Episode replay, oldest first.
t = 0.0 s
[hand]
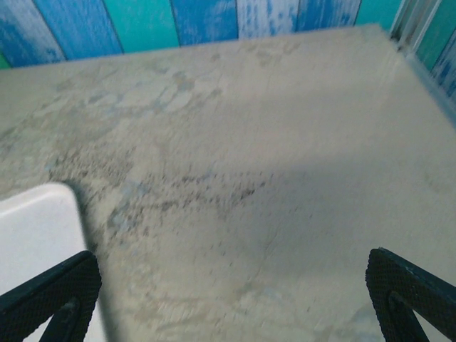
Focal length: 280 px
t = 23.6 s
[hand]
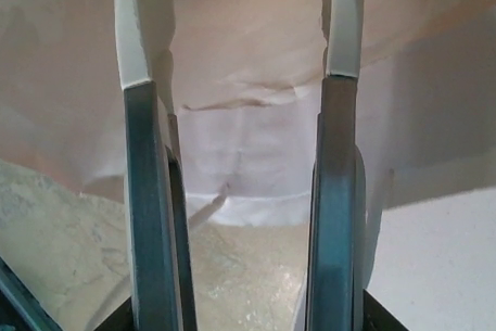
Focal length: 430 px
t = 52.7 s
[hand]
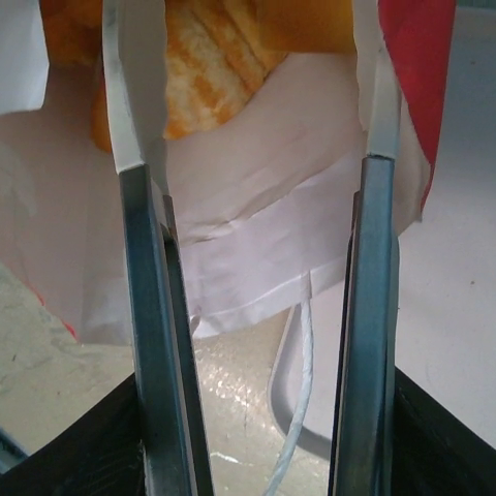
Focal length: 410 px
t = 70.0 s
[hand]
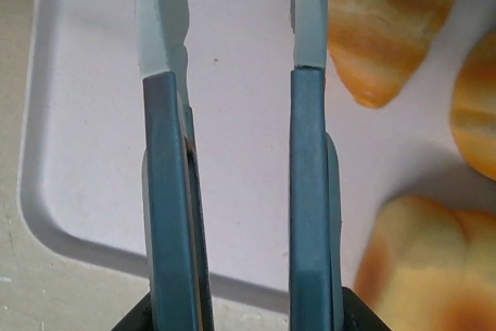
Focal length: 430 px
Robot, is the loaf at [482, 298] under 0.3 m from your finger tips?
yes
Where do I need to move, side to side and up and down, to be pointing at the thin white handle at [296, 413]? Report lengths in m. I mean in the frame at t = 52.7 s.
0.020 m to the right, then 0.138 m down
